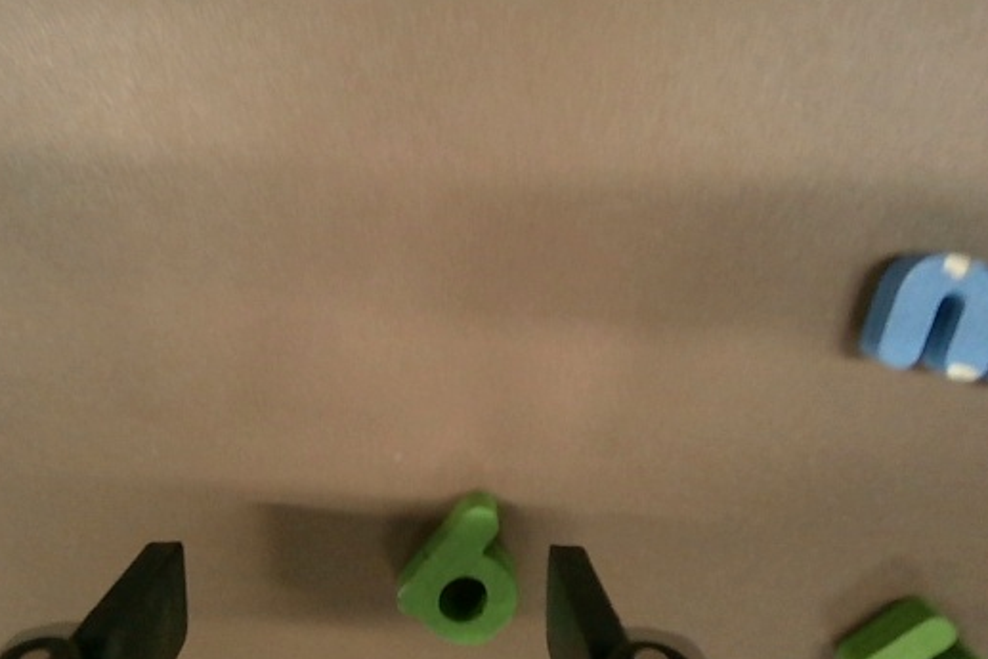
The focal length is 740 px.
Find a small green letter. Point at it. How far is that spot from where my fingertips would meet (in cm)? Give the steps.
Where the fingertips would meet: at (364, 597), depth ≈ 16.4 cm
Small green letter: at (457, 585), depth ≈ 17.2 cm
Ahead = object depth - fingertip depth = 17.2 - 16.4 = 0.8 cm
Right of the fingertips ≈ 2.1 cm
Down from the fingertips ≈ 0.0 cm
Straight-line distance = √(ahead² + right² + down²) = √(0.8² + 2.1² + 0.0²) = 2.2 cm
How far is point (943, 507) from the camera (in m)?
0.161
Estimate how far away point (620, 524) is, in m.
0.168
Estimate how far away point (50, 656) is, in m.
0.109
